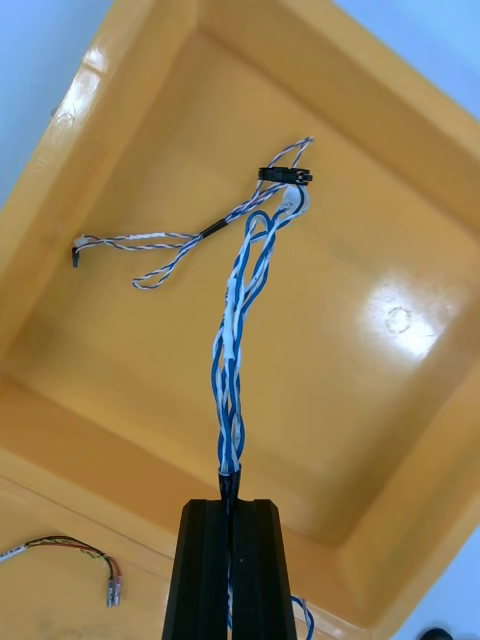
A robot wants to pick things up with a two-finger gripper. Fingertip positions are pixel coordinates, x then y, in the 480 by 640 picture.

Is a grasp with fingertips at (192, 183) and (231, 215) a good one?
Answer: No

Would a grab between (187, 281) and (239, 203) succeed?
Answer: No

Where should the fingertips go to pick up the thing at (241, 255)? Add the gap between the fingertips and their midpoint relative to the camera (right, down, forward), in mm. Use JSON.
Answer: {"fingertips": [[219, 244], [256, 273]], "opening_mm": 28, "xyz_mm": [4, -36, 234]}

